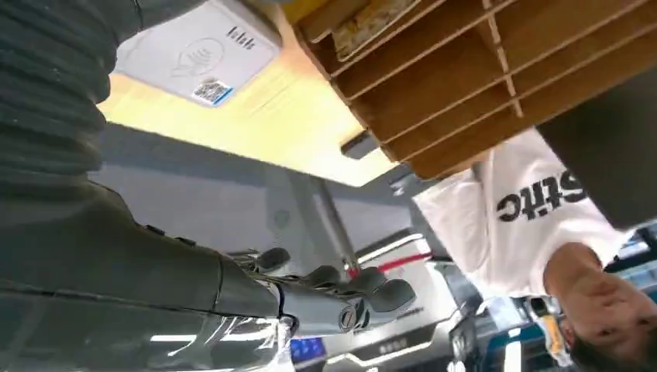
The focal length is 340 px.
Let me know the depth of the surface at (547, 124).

about 30.6 cm

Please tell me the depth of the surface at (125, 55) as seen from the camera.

about 20.5 cm

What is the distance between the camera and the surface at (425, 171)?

about 30.3 cm

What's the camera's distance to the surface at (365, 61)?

about 23.3 cm

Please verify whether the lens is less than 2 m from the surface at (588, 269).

yes

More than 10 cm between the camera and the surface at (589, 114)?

yes

